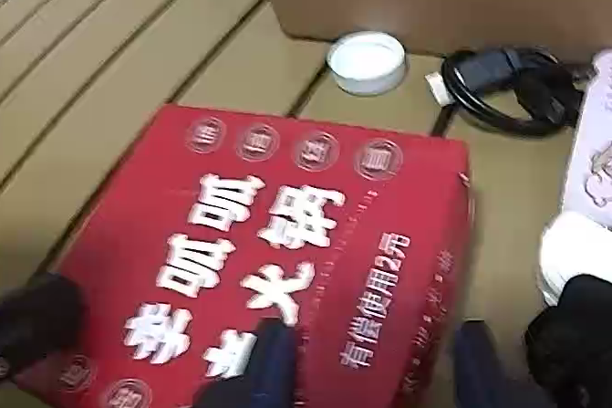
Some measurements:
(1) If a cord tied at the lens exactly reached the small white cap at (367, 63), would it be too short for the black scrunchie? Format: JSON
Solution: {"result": "no"}
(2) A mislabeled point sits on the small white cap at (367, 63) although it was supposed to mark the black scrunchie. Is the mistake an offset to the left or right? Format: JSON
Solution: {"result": "left"}
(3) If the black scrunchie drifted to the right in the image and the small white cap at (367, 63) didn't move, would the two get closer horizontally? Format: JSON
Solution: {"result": "no"}
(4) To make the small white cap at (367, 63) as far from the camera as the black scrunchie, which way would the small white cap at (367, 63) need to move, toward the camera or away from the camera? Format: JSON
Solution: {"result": "toward the camera"}
